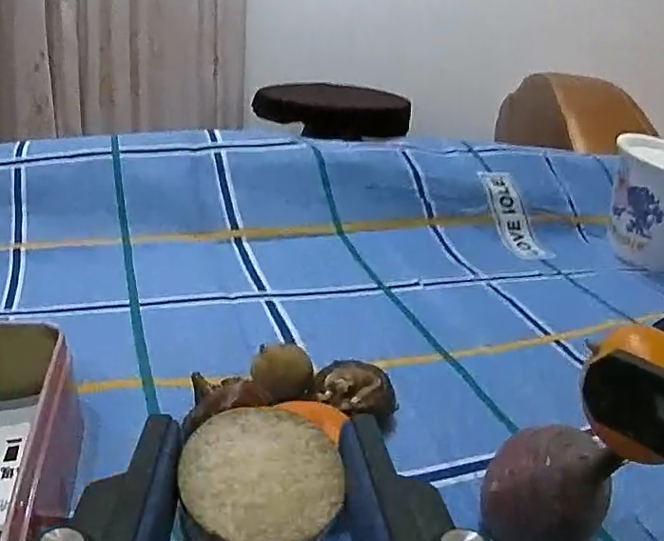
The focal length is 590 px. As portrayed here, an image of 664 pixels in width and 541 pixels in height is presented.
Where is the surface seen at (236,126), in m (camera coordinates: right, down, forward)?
(-0.428, -0.662, 2.605)

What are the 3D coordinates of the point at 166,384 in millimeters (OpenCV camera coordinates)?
(-76, 53, 263)

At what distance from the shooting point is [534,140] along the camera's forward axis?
1653mm

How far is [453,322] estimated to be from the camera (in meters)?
0.343

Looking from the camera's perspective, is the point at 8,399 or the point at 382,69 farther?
the point at 382,69

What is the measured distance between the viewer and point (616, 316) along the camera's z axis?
0.367 m

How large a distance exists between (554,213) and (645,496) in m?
0.325

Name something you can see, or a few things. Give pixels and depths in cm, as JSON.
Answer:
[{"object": "open tin", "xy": [50, 388], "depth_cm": 18.5}, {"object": "desk", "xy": [440, 273], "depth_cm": 40.2}, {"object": "round cut fruit", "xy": [262, 483], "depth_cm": 10.8}, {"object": "white mug", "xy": [659, 216], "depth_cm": 43.6}, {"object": "dull purple fruit", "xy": [545, 502], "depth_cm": 17.5}]

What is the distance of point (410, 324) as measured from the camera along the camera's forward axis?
33.8cm

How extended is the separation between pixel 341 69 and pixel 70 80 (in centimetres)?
144.4

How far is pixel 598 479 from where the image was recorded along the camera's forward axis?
6.86 inches

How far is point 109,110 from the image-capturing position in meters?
1.673

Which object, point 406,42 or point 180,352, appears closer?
point 180,352

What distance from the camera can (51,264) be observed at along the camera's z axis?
354mm

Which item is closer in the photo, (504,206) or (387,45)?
(504,206)

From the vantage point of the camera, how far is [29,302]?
12.44 inches

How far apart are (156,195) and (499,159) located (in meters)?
0.301

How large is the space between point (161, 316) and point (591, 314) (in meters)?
0.275
